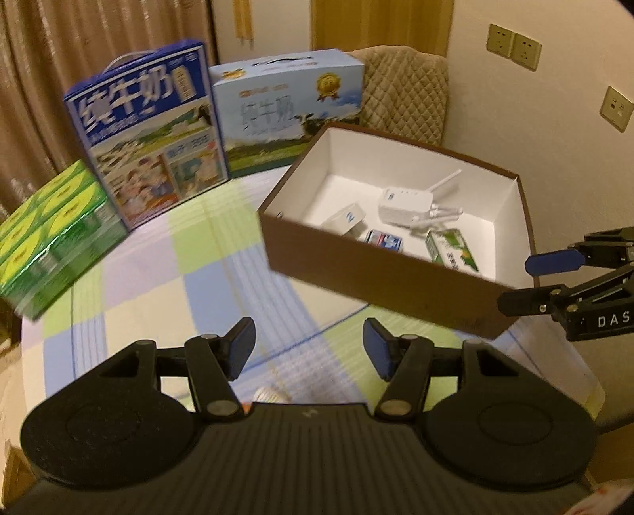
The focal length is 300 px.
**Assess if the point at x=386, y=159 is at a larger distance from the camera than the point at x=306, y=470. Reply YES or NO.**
YES

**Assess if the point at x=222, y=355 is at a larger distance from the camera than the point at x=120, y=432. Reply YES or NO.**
YES

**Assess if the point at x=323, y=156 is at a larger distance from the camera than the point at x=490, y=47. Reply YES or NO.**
NO

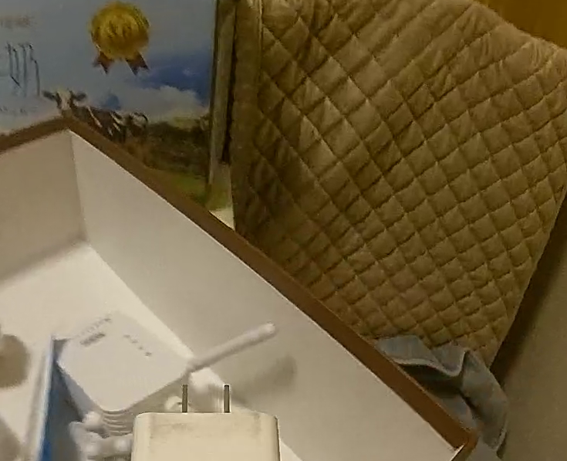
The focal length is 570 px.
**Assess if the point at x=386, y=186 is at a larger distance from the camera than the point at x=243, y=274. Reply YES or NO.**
YES

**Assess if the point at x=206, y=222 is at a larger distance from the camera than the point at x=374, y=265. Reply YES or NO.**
NO

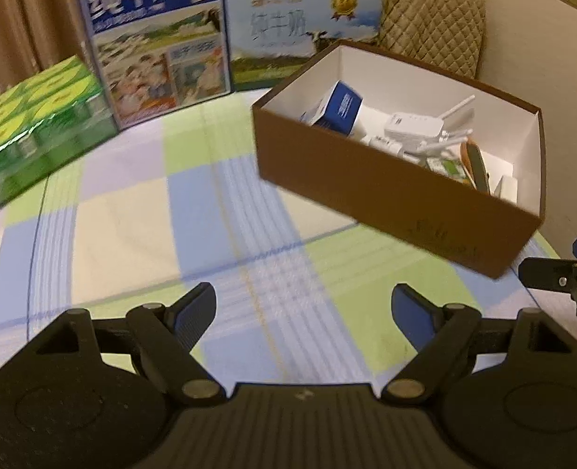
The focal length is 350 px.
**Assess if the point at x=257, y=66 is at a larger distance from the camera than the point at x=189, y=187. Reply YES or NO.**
YES

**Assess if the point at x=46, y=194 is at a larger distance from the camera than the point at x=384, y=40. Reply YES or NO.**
NO

